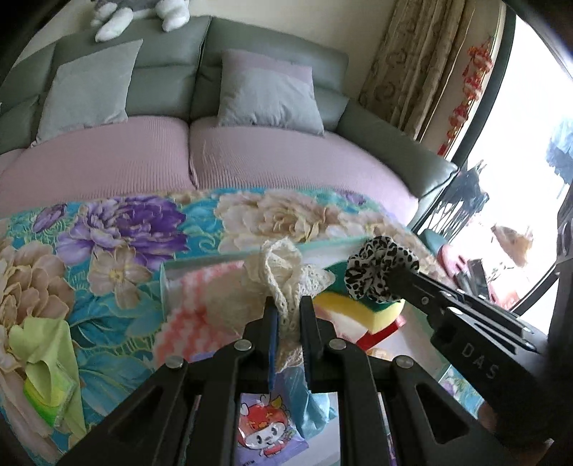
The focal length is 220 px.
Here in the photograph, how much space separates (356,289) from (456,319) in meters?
0.091

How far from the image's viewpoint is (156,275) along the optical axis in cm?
21.3

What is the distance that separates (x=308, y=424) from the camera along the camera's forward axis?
0.129 metres

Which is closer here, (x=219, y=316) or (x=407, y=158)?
(x=219, y=316)

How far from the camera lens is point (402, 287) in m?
0.130

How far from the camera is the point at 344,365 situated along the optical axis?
67 millimetres

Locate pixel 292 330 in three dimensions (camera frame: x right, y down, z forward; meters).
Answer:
(0.003, 0.044, 0.109)

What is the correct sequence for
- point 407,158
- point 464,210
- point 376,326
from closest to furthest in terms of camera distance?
point 376,326
point 407,158
point 464,210

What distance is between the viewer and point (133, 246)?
227 mm

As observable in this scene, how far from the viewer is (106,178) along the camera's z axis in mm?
298

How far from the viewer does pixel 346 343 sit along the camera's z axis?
0.079 m

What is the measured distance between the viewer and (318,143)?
681 millimetres

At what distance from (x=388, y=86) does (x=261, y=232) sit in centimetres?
152.1

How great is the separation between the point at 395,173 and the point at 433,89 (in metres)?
0.609

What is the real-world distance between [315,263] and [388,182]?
21.60 inches

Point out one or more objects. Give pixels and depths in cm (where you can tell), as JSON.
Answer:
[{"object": "flower-printed cloth", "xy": [118, 233], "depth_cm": 23.1}, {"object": "lime-green cloth", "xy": [50, 351]}, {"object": "pink-and-white striped cloth", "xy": [193, 298], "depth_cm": 17.5}, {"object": "cream lace cloth", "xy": [283, 276]}]

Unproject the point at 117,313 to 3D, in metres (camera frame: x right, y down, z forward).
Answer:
(-0.169, 0.067, 0.166)

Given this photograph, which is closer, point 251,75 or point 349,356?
point 349,356
